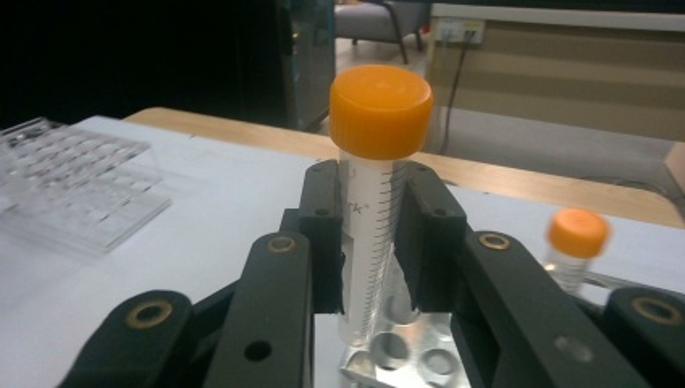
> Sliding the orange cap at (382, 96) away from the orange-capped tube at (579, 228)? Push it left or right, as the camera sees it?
left
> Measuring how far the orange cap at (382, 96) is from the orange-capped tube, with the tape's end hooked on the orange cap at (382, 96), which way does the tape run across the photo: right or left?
right
